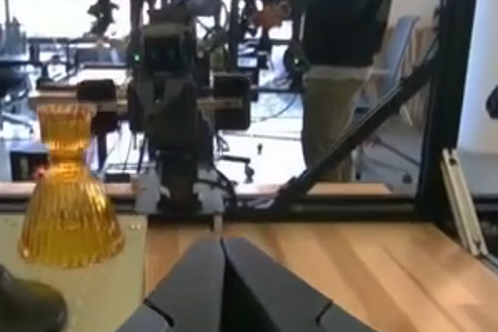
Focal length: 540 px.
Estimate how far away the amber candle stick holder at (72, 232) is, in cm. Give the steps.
Physical size ≈ 10.3 cm
Edge pixels: (68, 268), (90, 106)
Size in the image = √((90 - 68)² + (268 - 106)²) = 163 px
Depth = focal length · physical size / size in the image = 540 · 10.3 / 163 = 34.1 cm
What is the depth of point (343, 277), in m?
0.621
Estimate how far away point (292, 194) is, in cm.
78.4
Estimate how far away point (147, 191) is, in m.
0.811
